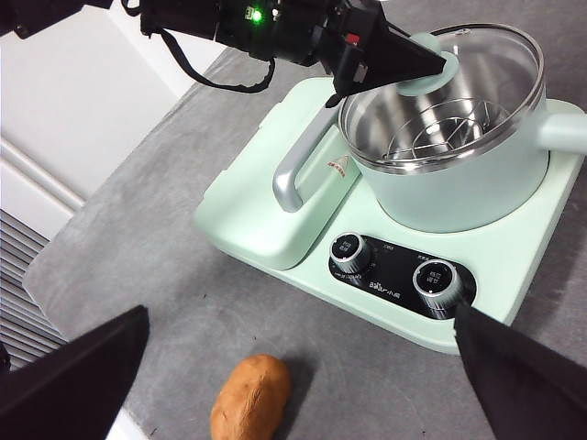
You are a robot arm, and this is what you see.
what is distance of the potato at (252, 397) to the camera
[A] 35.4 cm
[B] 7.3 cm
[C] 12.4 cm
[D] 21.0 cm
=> A
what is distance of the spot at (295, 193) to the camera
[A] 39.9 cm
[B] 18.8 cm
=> A
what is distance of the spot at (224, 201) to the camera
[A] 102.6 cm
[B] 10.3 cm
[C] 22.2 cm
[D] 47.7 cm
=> D
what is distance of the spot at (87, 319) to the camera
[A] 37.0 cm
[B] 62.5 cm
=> B
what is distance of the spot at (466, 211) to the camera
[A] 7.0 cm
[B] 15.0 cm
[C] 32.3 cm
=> C
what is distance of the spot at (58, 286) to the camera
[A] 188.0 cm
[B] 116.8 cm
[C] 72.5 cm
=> C
